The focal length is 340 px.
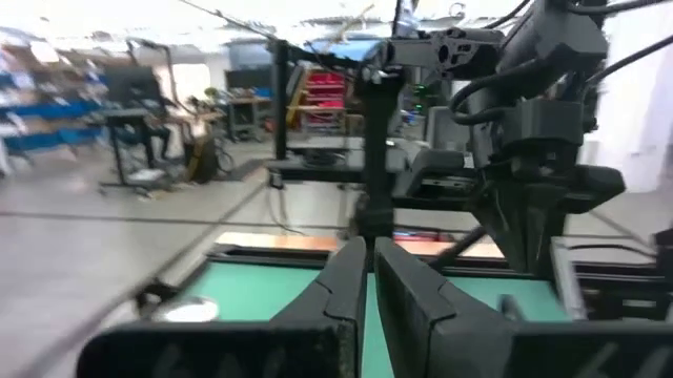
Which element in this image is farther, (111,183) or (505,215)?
(111,183)

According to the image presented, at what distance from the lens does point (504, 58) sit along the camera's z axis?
32.7 cm

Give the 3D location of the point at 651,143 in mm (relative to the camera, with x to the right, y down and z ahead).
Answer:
(3249, -508, 3510)

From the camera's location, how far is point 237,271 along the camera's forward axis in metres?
0.748

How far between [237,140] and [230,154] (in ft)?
1.069

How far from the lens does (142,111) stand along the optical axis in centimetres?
414.5

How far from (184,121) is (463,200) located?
518.7 cm

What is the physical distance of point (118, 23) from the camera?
505.6 centimetres

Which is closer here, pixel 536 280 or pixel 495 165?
pixel 495 165

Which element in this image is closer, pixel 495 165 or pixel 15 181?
pixel 495 165

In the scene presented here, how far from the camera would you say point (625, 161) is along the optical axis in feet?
11.949

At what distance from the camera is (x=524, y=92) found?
0.316m

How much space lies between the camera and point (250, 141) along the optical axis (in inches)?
235.90

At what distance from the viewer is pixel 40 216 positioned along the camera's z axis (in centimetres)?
351.2

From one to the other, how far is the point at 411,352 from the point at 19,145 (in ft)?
21.853

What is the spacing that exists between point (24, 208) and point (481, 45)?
16.433 ft

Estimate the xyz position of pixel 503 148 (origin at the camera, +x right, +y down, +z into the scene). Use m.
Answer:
(0.144, -0.038, 0.298)

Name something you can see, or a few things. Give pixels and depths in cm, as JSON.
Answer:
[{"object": "shelf", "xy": [65, 124], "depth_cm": 500.4}]
